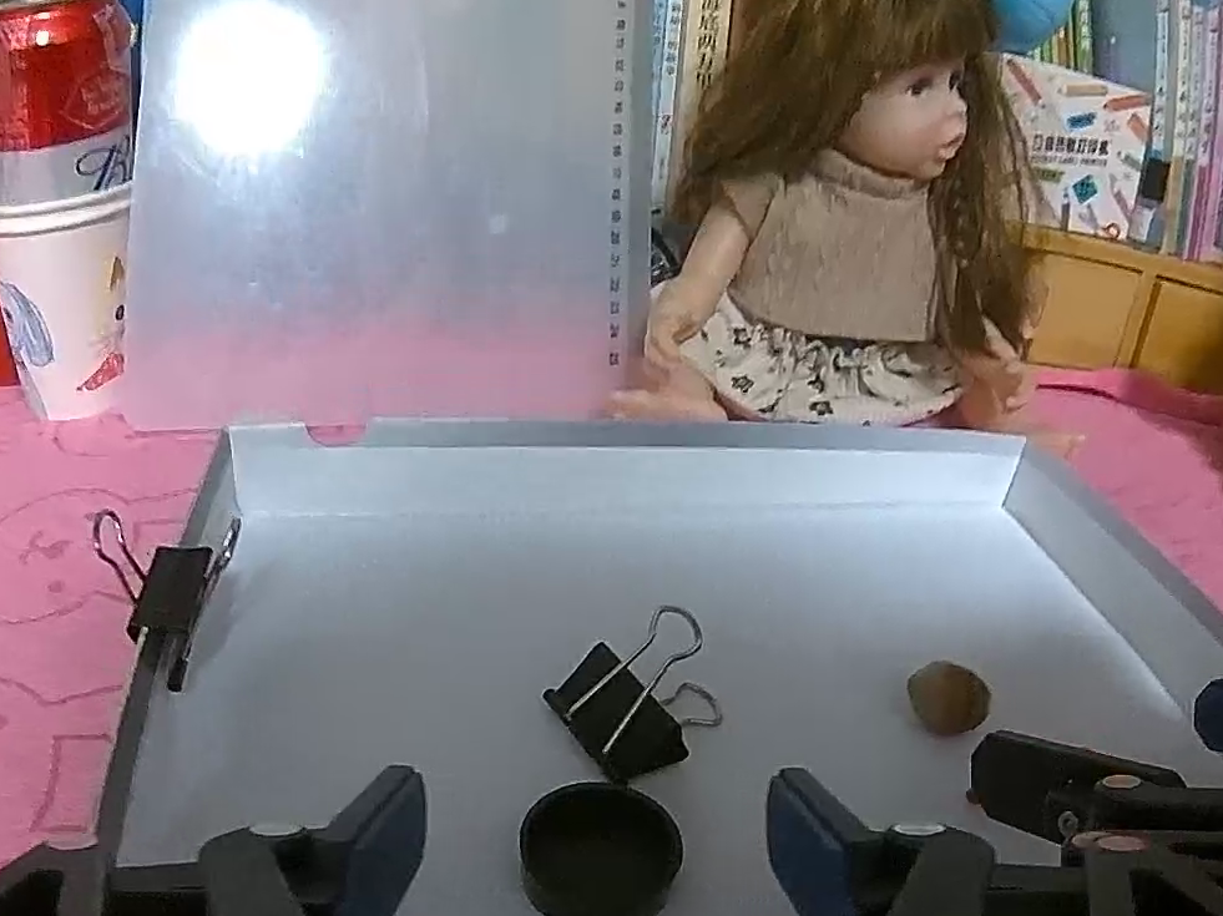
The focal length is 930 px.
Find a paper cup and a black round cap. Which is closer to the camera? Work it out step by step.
Paper cup: pixel (64, 304), depth ≈ 32.1 cm
Black round cap: pixel (602, 860), depth ≈ 18.4 cm
Comparison: 18.4 < 32.1
Closer: black round cap
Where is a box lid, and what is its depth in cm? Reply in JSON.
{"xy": [441, 607], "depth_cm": 25.9}
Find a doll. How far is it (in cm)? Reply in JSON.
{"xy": [843, 200], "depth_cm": 37.2}
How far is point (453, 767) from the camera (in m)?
0.21
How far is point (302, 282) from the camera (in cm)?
35.0
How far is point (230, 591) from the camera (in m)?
0.25
